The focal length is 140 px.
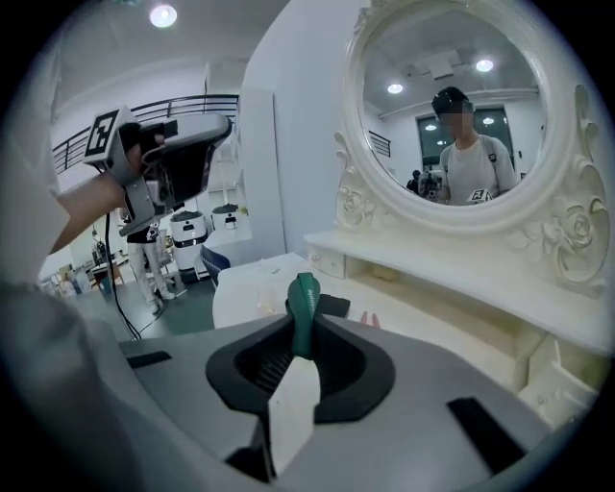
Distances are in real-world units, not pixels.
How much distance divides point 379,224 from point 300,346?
35.1 centimetres

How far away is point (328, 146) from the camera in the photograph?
1.609 feet

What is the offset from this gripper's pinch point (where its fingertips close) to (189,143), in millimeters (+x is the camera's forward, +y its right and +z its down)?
(0, -115, -155)

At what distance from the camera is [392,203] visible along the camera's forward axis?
0.985 feet

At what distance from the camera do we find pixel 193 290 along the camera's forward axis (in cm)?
162.2

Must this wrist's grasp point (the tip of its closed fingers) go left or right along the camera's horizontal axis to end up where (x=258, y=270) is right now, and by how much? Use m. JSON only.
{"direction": "left", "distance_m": 0.157}

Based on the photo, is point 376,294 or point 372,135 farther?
point 372,135

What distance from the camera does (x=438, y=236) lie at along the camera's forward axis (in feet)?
0.77

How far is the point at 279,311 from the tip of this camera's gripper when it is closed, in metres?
0.18

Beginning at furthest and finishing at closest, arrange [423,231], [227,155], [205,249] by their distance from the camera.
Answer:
[227,155]
[205,249]
[423,231]

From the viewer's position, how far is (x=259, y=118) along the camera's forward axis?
0.79 m

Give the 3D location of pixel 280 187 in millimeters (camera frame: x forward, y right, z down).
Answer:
(998, -206, -399)

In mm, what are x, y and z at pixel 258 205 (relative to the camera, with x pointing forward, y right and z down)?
(956, -350, -263)

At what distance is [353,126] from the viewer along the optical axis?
1.117 ft

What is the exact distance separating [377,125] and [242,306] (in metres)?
0.57

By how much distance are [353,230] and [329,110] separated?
1.492ft

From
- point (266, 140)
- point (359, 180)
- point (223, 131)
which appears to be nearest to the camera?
point (223, 131)

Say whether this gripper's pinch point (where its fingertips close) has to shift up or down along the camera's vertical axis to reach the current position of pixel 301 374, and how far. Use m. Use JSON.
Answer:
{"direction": "down", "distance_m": 0.109}

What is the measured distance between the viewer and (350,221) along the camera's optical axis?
0.44 m

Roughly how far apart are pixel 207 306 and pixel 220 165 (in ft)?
11.37

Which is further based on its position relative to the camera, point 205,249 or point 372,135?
point 205,249

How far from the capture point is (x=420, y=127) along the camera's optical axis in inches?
9.41

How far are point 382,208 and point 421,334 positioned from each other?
28.3cm

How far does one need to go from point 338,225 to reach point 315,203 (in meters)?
0.24

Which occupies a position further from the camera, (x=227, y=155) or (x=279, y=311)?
(x=227, y=155)

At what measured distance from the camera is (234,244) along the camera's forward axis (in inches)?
36.93

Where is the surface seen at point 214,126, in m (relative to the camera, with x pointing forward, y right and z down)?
(0.112, -0.098, -0.122)
